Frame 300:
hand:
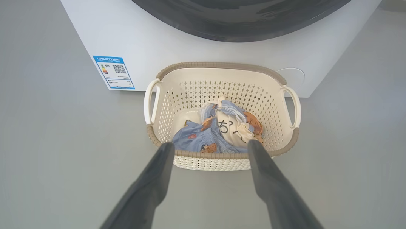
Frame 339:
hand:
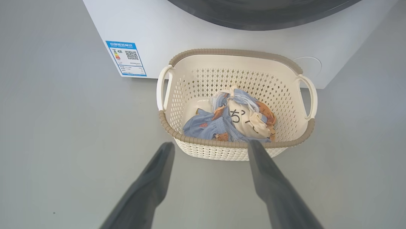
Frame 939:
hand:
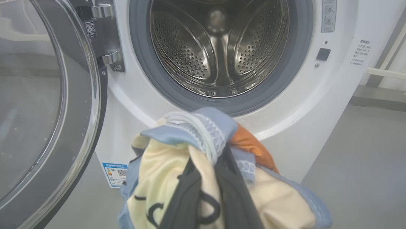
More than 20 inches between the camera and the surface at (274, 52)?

no

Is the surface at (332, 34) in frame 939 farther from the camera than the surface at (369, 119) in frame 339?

no

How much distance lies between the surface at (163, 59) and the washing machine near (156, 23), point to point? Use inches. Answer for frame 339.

3.7 inches

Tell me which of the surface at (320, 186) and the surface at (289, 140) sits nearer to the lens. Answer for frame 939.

the surface at (289, 140)

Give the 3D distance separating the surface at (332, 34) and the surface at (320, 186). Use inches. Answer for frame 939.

20.9 inches

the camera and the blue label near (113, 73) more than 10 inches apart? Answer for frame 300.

yes

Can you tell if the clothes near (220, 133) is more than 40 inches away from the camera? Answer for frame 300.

no

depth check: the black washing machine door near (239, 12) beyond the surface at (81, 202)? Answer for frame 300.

no

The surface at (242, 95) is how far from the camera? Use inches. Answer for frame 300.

18.8 inches

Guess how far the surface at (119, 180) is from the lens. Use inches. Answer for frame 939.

20.5 inches

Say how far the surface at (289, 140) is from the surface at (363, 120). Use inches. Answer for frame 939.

36.8 inches

